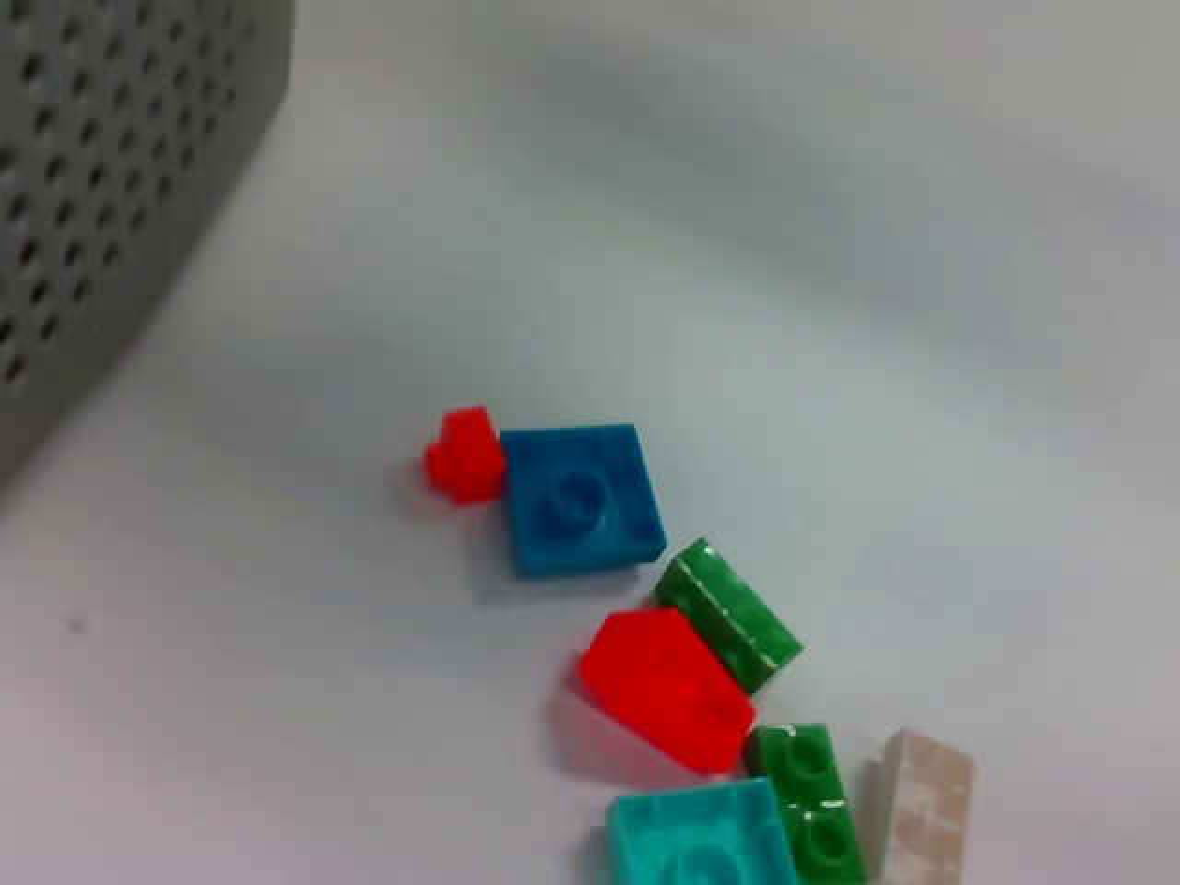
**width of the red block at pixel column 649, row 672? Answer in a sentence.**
The red block at pixel column 649, row 672 is approximately 0.9 inches in width.

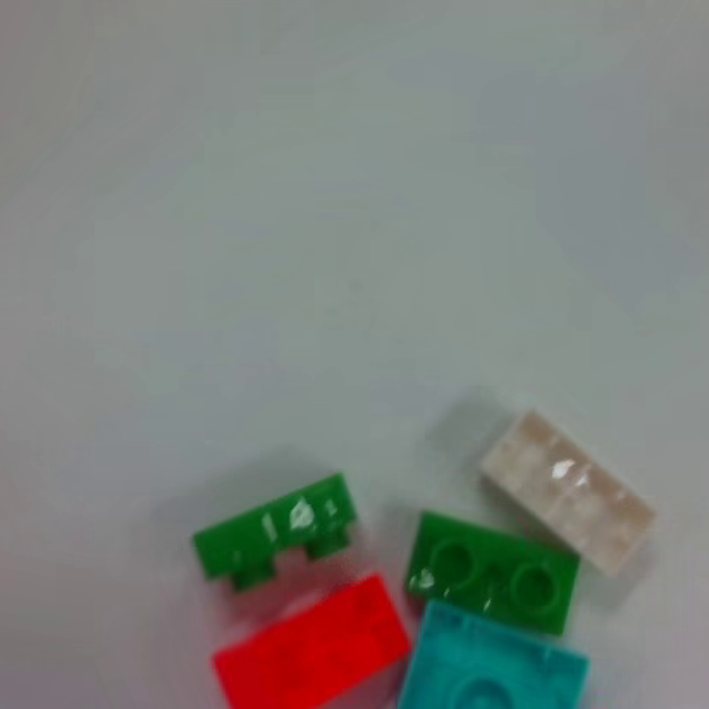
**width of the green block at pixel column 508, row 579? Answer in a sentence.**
The green block at pixel column 508, row 579 is approximately 0.6 inches in width.

